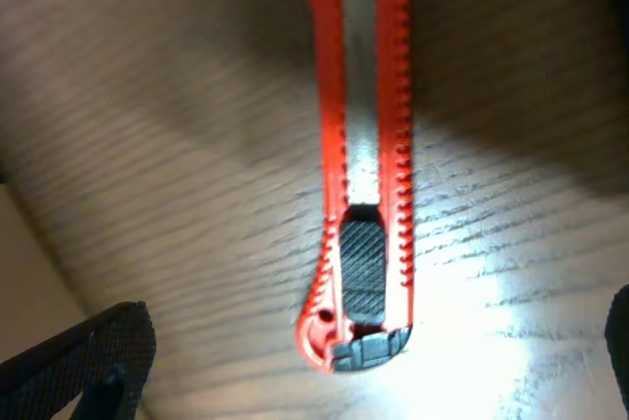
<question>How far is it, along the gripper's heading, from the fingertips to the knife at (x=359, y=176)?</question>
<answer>0.049 meters.</answer>
